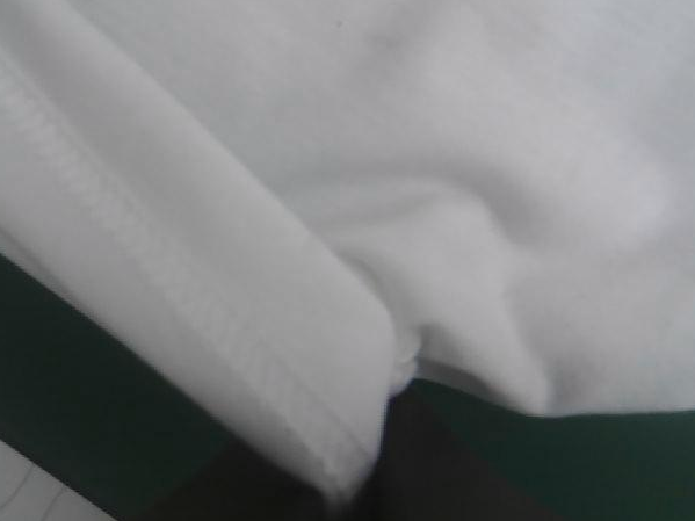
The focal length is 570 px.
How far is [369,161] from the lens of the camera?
9.9cm

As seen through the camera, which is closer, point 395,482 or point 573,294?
point 395,482

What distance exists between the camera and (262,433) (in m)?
0.083

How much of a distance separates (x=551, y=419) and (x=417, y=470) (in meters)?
0.052

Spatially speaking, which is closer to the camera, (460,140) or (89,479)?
(460,140)

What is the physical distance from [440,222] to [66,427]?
0.338 feet

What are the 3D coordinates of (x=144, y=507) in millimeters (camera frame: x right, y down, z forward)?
(-51, 61, 147)

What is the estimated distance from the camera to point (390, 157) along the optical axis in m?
0.099

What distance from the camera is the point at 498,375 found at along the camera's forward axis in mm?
109

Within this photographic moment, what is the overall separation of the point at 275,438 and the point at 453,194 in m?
0.050

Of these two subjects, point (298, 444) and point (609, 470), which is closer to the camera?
point (298, 444)

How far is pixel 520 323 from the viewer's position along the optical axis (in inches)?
4.22

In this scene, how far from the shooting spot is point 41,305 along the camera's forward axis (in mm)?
125

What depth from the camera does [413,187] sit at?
10.0cm

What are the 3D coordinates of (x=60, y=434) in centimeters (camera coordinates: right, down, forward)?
(-6.9, 4.2, 14.1)

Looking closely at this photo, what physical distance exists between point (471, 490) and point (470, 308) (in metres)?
0.040

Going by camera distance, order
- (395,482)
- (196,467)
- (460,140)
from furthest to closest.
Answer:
1. (196,467)
2. (460,140)
3. (395,482)

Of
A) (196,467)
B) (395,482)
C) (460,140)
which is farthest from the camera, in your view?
(196,467)

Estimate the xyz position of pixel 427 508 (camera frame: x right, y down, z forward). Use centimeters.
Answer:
(0.9, 2.7, 6.6)

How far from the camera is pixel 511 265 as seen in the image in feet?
0.343

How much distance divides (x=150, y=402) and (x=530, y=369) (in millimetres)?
83

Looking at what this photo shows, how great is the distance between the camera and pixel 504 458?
0.401 feet
